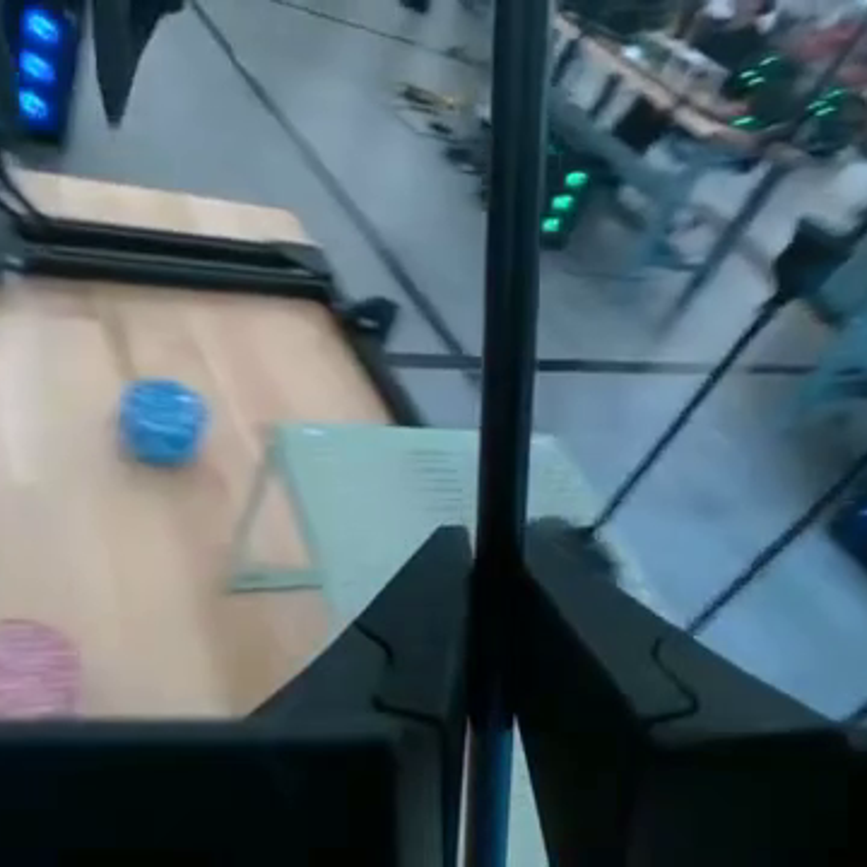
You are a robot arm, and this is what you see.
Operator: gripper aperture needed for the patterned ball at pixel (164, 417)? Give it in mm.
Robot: 60 millimeters
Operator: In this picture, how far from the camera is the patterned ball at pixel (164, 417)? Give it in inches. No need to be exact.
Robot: 22 inches
